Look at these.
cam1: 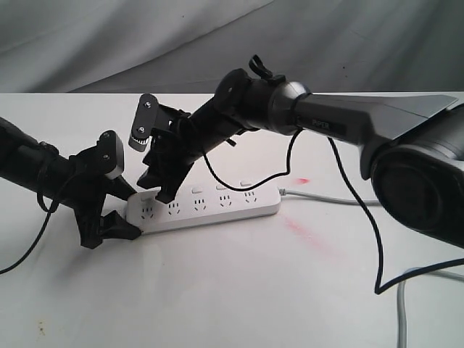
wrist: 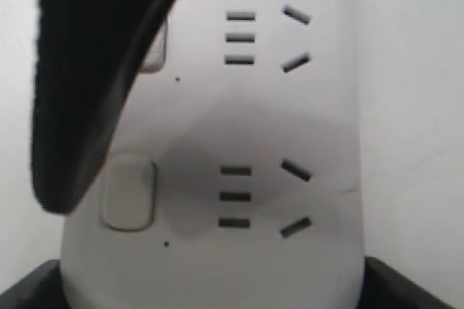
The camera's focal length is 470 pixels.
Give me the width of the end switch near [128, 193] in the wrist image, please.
1.2cm
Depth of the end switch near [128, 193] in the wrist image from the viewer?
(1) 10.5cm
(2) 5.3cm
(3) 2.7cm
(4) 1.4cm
(1)
